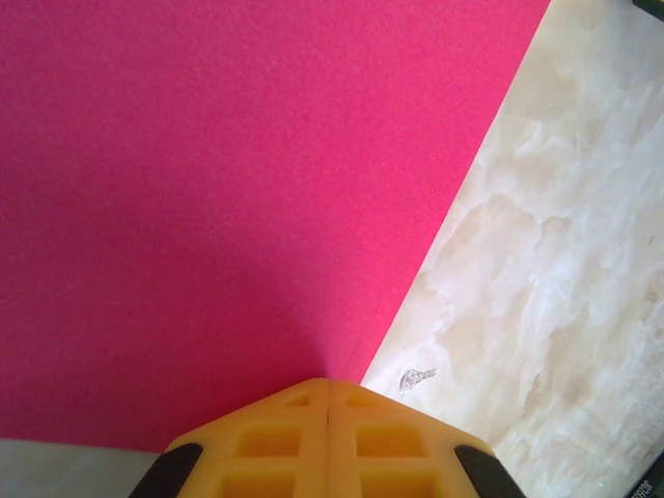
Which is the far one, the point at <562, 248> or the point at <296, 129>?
point at <562, 248>

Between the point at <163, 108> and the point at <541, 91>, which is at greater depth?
point at <541, 91>

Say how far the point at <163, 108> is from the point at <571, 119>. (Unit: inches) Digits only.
4.6

